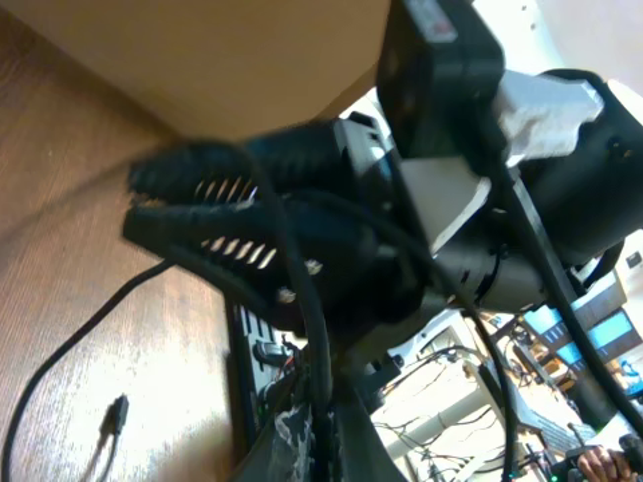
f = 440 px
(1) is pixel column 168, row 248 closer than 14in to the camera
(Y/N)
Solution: Y
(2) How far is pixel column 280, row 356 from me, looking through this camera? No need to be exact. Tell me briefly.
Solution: Estimated at 21in.
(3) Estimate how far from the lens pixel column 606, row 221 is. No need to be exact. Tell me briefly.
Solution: Maybe 7in.
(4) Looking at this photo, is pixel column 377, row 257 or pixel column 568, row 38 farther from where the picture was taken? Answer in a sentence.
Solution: Pixel column 568, row 38 is the farther one.
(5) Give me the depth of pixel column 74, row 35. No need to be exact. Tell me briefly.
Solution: About 27in from the camera.
